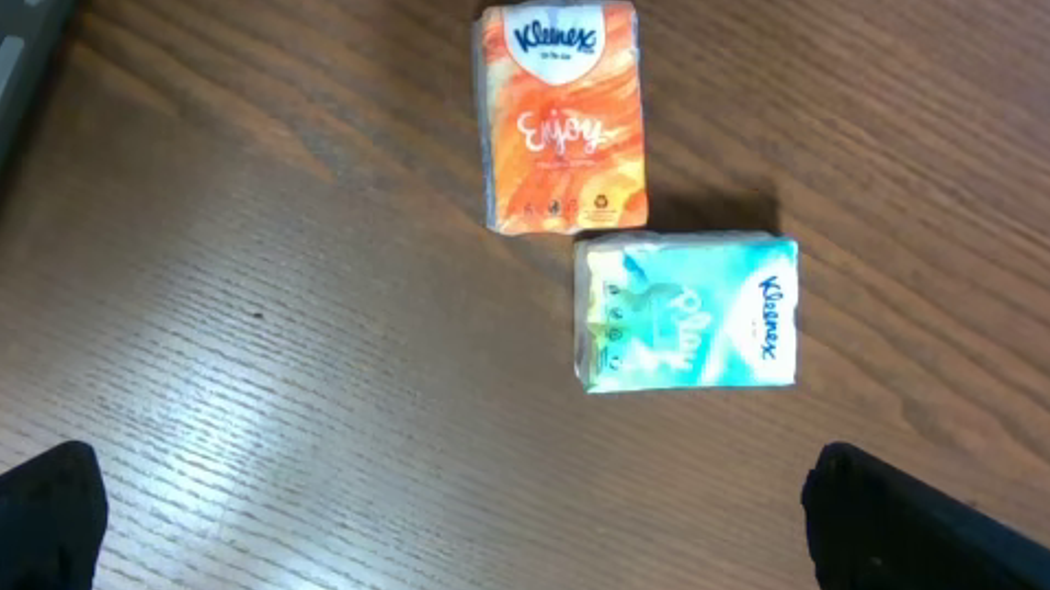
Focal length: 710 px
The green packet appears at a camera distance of 23.6 cm.
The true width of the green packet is 5.1 cm.
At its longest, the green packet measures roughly 7.4 cm.
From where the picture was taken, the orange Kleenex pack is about 22.9 cm away.
